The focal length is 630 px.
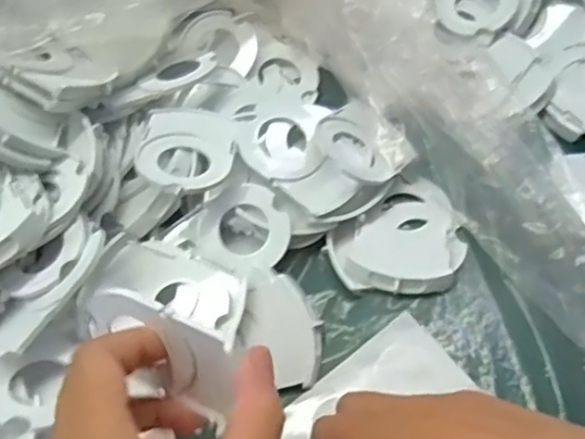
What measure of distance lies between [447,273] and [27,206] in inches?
8.89

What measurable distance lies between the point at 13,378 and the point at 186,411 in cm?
9.6

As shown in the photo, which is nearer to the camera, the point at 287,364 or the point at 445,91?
the point at 287,364

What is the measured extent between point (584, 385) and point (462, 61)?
0.210m

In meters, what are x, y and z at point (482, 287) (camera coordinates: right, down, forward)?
(0.107, 0.038, 0.358)

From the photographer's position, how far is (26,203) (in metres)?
0.314

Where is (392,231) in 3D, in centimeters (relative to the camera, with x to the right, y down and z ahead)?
(5.9, 0.7, 37.4)

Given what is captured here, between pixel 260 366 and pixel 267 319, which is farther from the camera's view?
pixel 267 319

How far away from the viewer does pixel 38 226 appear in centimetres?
31.3

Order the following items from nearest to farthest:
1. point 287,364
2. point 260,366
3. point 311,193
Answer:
point 260,366 → point 287,364 → point 311,193

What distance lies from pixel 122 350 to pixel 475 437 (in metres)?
0.141

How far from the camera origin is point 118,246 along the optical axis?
0.345 metres

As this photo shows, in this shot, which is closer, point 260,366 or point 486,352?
point 260,366

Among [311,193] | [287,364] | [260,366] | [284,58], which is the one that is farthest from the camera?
[284,58]

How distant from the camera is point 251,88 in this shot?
0.417 metres

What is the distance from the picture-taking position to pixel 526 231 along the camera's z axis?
0.346 m

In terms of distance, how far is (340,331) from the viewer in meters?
0.347

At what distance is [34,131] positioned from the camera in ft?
1.149

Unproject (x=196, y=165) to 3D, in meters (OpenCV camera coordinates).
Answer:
(-0.056, -0.031, 0.360)

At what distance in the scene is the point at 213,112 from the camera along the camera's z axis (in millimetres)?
392

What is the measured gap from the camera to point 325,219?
1.189 feet

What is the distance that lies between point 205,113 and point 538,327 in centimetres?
22.8

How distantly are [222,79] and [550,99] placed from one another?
0.214 meters
